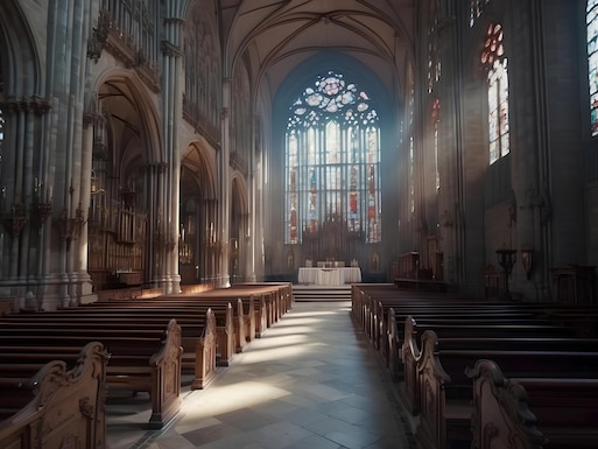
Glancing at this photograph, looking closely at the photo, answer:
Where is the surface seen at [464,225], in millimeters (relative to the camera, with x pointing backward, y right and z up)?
(-14440, 5329, -36)

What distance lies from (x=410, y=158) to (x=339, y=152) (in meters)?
8.74

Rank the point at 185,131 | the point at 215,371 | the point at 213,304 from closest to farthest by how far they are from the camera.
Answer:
the point at 215,371, the point at 213,304, the point at 185,131

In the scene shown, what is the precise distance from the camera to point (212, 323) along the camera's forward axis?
6.22 m

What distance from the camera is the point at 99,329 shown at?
5.55 metres

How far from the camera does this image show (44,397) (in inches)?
101

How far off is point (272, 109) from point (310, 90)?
10.5 feet

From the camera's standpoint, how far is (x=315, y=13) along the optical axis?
85.2 feet

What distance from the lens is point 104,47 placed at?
11.6 meters

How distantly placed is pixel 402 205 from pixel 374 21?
10995mm

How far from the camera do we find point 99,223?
536 inches

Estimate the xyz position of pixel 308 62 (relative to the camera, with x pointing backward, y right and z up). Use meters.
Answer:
(-32.28, 0.67, 11.64)

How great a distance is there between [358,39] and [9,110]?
24424 mm

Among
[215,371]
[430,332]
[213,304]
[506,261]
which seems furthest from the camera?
[506,261]

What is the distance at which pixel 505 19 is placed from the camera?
11.3 metres

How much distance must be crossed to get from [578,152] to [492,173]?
439 centimetres

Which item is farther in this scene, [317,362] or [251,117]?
[251,117]

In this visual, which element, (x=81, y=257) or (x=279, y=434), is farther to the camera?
(x=81, y=257)

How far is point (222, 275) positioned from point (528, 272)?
14.6m

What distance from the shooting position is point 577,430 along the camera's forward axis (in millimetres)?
2568

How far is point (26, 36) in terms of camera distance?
29.7ft

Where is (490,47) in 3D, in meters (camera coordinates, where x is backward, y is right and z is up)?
(-13.67, 5.83, 5.40)
